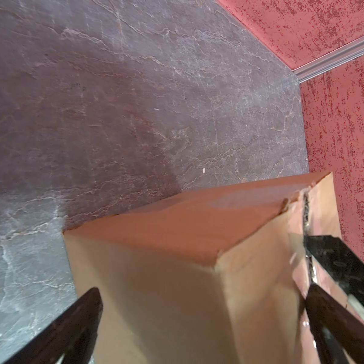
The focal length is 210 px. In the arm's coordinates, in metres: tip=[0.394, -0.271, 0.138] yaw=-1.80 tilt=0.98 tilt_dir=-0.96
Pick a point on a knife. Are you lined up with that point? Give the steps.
Knife: at (339, 267)
Where the gripper would land, going straight down: (201, 299)
Gap right in the image ≈ 0.048 m
Gap up in the image ≈ 0.011 m
Image right, in the arm's axes = (cos(yaw), sin(yaw)) = (cos(-1.80), sin(-1.80)) = (-0.227, -0.974)
Image up, in the arm's axes = (-sin(yaw), cos(yaw)) = (0.974, -0.227)
Move = gap right · image right + gap up · image up = 0.048 · (-0.227, -0.974) + 0.011 · (0.974, -0.227) = (0.000, -0.049) m
Target = tip + move = (0.394, -0.271) + (0.000, -0.049) = (0.394, -0.320) m
Distance to move = √(0.000² + (-0.049)²) = 0.049 m
Lined up (within 0.02 m)? 0.049 ≥ 0.02, so no
